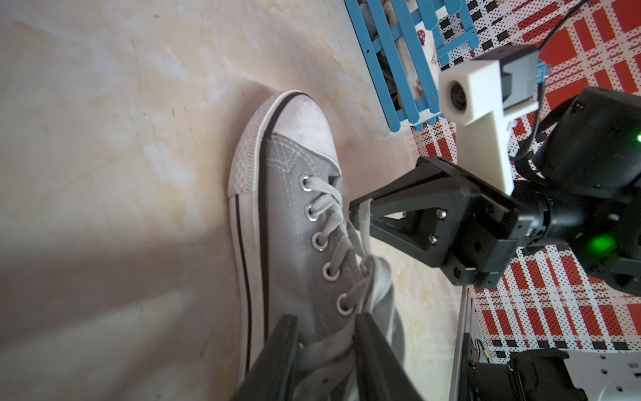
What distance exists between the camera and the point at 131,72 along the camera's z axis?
4.39 inches

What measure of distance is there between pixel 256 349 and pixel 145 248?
0.214ft

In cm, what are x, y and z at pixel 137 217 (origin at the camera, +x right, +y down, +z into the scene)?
(-7.7, 0.6, 10.0)

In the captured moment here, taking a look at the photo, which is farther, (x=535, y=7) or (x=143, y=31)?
(x=535, y=7)

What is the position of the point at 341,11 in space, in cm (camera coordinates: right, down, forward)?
(3.9, -32.8, 42.3)

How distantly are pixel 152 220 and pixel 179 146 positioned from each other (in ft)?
0.126

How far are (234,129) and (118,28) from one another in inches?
2.64

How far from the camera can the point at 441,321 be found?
0.396m

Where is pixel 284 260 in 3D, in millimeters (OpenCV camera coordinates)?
(-18, 28, 116)

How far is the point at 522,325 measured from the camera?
2.047 ft

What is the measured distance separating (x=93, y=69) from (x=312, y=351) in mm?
146

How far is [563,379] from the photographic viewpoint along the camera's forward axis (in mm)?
317

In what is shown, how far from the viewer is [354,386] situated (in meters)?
0.091

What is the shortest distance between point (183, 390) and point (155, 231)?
6.3 cm

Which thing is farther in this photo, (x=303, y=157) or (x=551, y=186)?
(x=551, y=186)

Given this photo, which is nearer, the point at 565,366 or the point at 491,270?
the point at 491,270

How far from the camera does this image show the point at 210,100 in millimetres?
143

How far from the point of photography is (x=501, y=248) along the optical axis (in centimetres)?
15.4

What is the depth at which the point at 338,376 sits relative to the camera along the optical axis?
93mm

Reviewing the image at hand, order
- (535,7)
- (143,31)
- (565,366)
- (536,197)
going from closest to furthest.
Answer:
(143,31) < (536,197) < (565,366) < (535,7)

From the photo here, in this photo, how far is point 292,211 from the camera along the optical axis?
125 mm

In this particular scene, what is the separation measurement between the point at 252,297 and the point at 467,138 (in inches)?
7.05

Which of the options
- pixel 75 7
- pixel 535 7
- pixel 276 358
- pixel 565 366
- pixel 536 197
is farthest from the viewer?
pixel 535 7
